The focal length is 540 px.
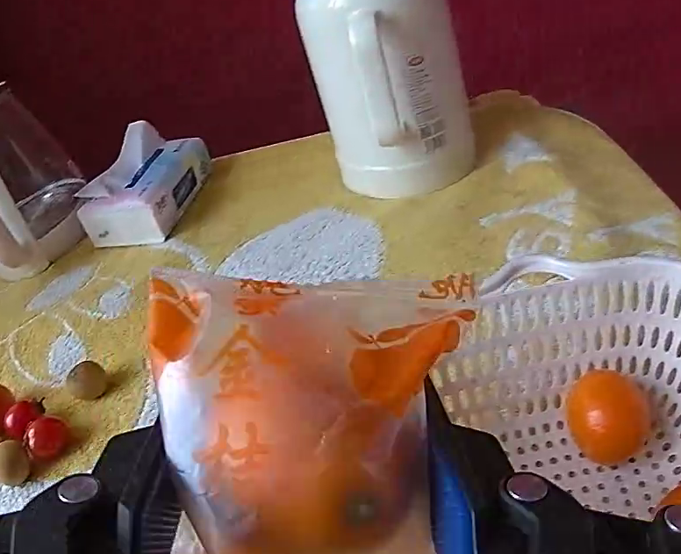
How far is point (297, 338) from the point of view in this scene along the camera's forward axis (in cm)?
9.8

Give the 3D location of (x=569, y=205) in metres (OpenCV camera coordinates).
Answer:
(0.165, -0.049, 0.360)

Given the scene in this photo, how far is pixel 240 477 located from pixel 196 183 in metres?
0.475

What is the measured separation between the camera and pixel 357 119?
40.9cm

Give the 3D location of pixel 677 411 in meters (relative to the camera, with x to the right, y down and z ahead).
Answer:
(0.149, 0.060, 0.199)

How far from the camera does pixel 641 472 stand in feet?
0.644

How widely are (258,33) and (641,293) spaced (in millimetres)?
863

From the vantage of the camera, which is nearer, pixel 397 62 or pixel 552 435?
pixel 552 435

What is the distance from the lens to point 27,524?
0.214 ft

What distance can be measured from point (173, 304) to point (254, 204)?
39.9 cm

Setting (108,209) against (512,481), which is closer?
(512,481)

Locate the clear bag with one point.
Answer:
(305,430)

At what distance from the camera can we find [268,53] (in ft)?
2.973

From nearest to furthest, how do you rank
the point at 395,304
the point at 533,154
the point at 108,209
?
the point at 395,304 < the point at 533,154 < the point at 108,209

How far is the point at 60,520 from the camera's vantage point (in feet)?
0.222

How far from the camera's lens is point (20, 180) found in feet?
1.567

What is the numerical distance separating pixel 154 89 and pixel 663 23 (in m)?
0.971

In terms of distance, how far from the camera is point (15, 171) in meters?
0.471
